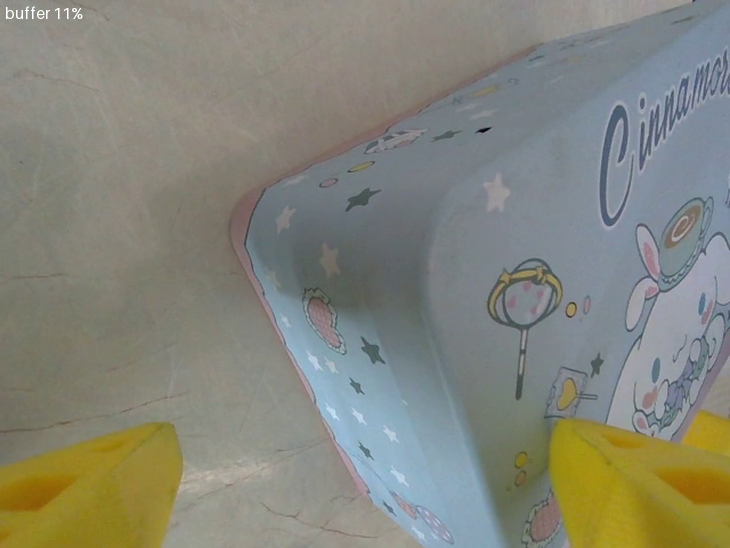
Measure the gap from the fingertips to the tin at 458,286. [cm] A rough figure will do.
4 centimeters
